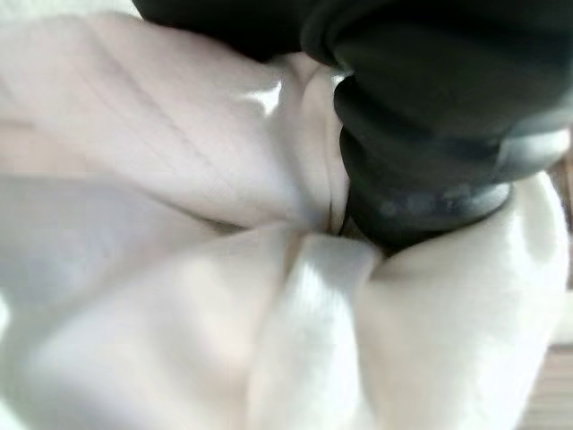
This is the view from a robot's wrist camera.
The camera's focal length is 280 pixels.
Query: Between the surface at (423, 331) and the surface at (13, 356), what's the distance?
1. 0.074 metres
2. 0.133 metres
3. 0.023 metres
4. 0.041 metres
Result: 2
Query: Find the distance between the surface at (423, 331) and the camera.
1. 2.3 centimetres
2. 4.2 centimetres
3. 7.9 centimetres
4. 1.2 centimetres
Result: 3
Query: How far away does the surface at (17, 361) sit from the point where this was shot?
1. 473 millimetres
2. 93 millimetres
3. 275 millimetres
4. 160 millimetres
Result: 2
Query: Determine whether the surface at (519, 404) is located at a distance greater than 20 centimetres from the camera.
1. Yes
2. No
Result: 2
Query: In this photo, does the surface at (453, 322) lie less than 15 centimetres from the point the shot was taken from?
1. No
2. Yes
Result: 2
